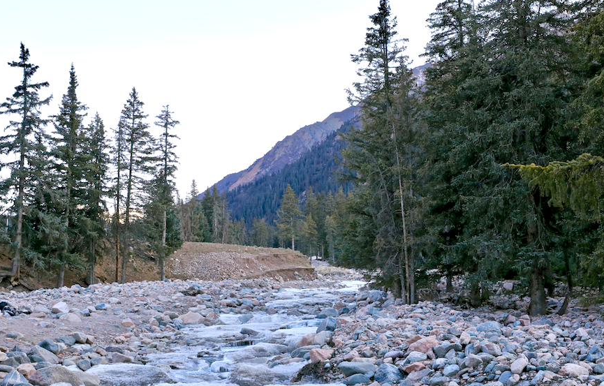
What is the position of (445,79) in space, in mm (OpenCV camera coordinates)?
(5248, -4120, 18503)

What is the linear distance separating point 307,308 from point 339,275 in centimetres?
3781

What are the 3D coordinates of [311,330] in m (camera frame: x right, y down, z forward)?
(0.29, 3.97, 14.33)

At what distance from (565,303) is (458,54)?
9110mm

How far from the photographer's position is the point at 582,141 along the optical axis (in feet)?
36.3

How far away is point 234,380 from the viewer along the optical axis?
359 inches

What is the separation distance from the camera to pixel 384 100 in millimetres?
18586

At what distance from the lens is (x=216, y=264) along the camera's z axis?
4496cm

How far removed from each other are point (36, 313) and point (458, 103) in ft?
46.4

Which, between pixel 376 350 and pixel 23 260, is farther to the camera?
pixel 23 260

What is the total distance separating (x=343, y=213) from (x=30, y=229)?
18145 millimetres

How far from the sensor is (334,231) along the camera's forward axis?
6578 centimetres

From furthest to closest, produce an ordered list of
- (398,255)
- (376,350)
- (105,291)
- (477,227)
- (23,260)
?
(23,260)
(105,291)
(398,255)
(477,227)
(376,350)

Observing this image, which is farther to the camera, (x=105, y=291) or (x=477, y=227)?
(x=105, y=291)

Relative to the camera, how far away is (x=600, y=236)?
40.1ft

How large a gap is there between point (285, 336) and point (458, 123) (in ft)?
26.6

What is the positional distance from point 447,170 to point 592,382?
413 inches

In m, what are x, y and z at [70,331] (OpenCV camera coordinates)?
(-5.54, 3.35, 12.05)

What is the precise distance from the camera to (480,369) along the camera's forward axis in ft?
25.2

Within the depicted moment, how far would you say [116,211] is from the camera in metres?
31.9

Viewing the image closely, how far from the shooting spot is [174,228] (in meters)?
42.3

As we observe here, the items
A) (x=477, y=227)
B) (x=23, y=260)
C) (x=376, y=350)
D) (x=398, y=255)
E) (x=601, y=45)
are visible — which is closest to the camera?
(x=376, y=350)

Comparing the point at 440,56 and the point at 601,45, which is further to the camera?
the point at 440,56
